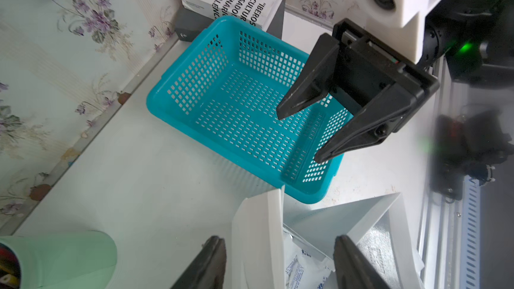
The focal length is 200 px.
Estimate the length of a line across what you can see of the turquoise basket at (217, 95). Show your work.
Actual span ~ 26.0 cm
Edges: (228, 159), (294, 47)
Span in the image = sqrt((294 - 228)**2 + (159 - 47)**2) = 130 px
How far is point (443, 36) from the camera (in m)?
0.178
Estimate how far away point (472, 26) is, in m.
0.175
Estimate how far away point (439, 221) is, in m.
0.440
